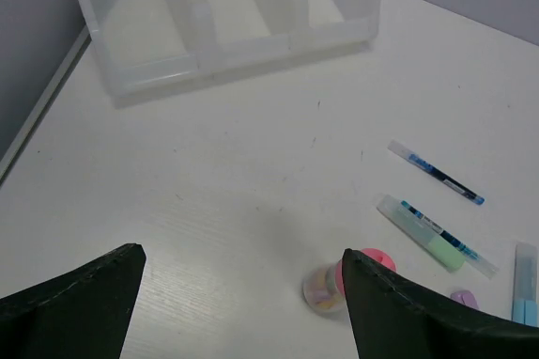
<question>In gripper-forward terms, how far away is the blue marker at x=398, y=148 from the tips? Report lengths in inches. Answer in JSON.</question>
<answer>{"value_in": 11.5}</answer>
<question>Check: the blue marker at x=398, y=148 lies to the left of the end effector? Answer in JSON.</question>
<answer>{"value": false}</answer>
